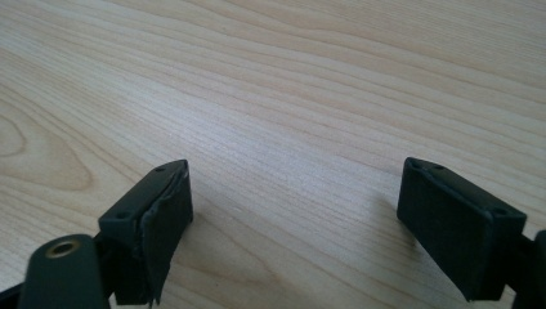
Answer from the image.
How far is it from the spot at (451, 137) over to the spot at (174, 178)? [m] Around 0.117 metres.
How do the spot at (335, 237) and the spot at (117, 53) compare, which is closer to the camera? The closer one is the spot at (335, 237).
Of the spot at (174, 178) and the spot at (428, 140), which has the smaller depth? Looks like the spot at (174, 178).
